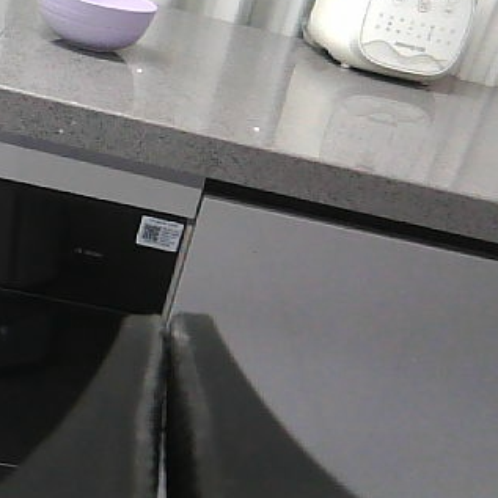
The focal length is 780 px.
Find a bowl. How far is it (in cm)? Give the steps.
Location: (102, 18)
Edge pixels: (39, 2), (145, 29)
Span in pixels = √((145 − 39)² + (29 − 2)²) = 109 px
True span ≈ 11.7 cm
Depth = focal length × true span ÷ span in pixels = 780 × 11.7 ÷ 109 = 83.7 cm
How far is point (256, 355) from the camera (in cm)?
79.2
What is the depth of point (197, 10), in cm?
131.5
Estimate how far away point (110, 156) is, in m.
0.701
